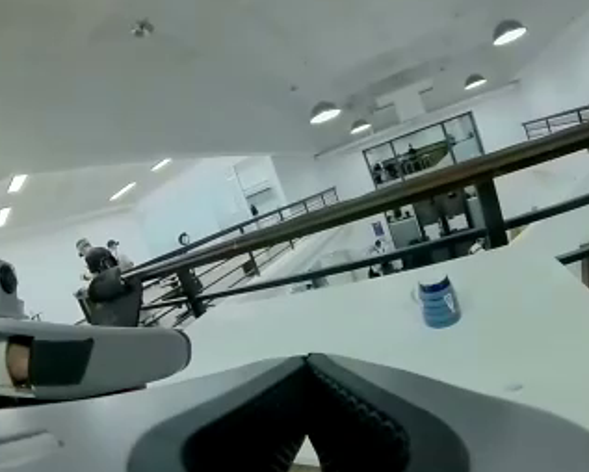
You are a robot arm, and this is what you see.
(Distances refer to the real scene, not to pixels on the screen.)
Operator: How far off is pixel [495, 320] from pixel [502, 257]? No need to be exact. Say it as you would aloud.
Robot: twenty-eight centimetres
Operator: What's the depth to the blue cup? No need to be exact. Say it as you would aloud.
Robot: forty-nine centimetres
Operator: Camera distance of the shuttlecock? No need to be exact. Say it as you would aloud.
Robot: can't see any shuttlecock
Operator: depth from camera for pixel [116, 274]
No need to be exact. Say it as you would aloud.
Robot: one hundred fifty-two centimetres
